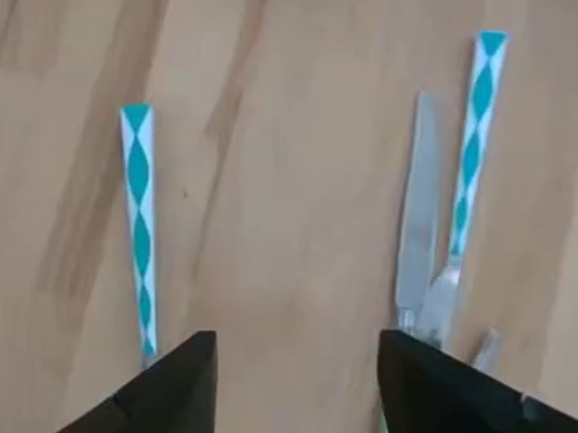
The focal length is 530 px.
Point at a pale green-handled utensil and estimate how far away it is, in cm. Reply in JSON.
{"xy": [135, 113], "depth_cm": 25.2}
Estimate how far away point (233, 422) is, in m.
0.256
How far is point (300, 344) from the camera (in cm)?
26.1
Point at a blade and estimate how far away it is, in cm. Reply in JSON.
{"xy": [417, 238], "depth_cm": 26.7}
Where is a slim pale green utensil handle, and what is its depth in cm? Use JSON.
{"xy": [490, 44], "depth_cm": 27.4}
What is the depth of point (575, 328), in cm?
27.3
